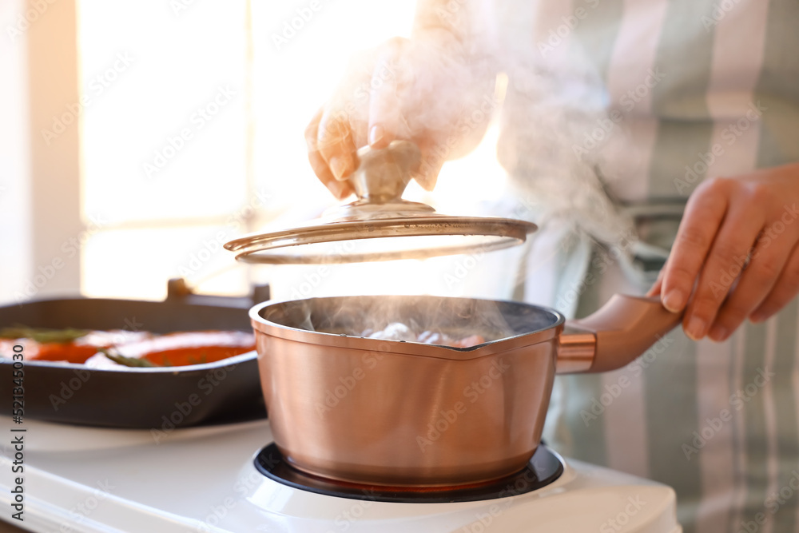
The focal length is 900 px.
**Question:** Please, the length of the black burner ring at (x=377, y=493)? Roughly is fine.
**Answer:** 18 cm

**Question:** If you measured the copper pot rim at (x=405, y=345) with a tape, what would you get along its longest side? Roughly is fine.
**Answer:** 16 cm

